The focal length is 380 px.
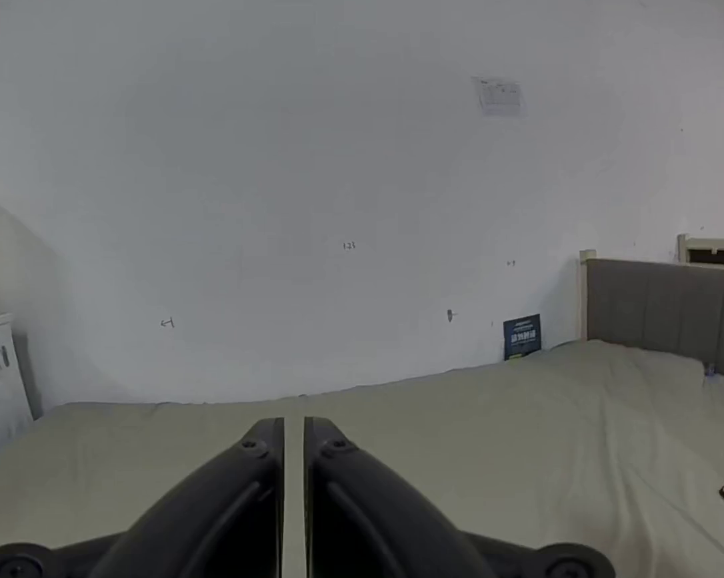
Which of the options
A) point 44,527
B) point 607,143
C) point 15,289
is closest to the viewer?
point 44,527

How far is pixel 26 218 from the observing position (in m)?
1.02

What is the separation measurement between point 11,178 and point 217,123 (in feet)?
2.95

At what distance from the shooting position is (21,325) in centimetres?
105.5

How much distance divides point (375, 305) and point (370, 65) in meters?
0.86

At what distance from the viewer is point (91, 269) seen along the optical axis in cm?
109.9

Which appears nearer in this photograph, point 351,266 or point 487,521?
point 487,521

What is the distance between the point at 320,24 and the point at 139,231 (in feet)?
3.31

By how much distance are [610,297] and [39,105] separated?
2304mm

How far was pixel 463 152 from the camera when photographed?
1316 mm

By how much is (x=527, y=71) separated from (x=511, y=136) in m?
0.33

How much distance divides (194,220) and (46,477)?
0.90 metres

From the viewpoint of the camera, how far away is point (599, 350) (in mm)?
1201

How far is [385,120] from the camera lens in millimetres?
1249

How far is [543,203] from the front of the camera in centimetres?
139.0

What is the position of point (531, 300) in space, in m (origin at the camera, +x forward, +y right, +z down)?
(1.421, 0.672, 0.054)

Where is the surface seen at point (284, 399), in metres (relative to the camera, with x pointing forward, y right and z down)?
(1.177, -0.241, 0.360)

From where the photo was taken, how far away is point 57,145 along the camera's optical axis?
3.344 ft

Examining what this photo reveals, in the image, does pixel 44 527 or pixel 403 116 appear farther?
pixel 403 116

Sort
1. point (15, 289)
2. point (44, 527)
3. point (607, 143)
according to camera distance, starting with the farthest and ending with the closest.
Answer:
point (607, 143)
point (15, 289)
point (44, 527)

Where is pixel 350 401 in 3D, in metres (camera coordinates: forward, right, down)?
(1.136, -0.029, 0.344)

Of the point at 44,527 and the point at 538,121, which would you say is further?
the point at 538,121

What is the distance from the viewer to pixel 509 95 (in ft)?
4.36
